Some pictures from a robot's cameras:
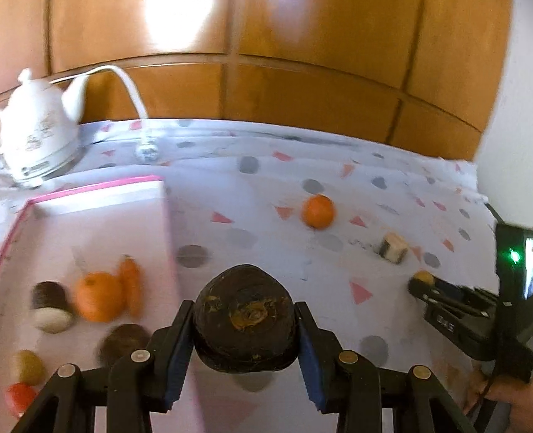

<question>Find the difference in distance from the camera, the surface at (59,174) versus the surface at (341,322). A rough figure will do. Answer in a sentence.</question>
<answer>It's 0.11m deeper.</answer>
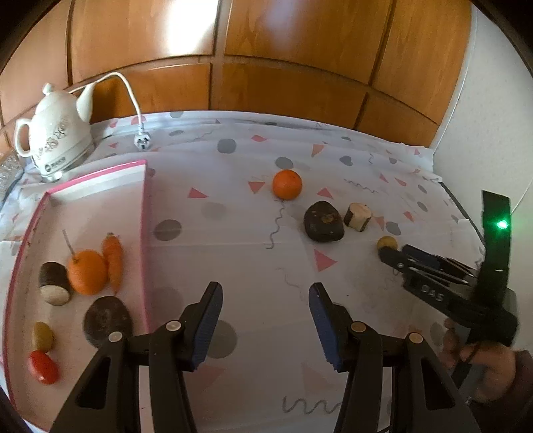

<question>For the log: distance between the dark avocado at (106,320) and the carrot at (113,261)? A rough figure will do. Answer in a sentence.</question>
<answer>I'd say 0.06m.</answer>
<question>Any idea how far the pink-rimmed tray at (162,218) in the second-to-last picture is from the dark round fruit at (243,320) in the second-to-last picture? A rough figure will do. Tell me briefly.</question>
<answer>About 0.20m.</answer>
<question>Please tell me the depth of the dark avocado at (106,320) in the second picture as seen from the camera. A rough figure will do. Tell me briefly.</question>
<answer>About 0.10m.</answer>
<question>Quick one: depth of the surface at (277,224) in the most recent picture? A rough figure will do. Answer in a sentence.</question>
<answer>The depth is 0.23m.</answer>
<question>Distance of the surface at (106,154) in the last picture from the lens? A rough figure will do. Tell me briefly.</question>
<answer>0.28m from the camera.</answer>
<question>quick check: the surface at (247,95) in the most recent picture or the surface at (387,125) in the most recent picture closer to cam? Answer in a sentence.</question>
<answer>The nearer one is the surface at (247,95) in the most recent picture.</answer>
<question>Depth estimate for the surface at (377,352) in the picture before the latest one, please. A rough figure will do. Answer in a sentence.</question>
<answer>That's 0.18m.</answer>
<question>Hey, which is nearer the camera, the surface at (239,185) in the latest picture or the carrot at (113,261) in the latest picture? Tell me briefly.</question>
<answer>Should be the carrot at (113,261) in the latest picture.</answer>
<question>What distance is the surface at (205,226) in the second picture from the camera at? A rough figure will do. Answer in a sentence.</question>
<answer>The depth is 0.21m.</answer>
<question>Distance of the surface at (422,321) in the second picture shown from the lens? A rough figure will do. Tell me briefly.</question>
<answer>0.16m.</answer>
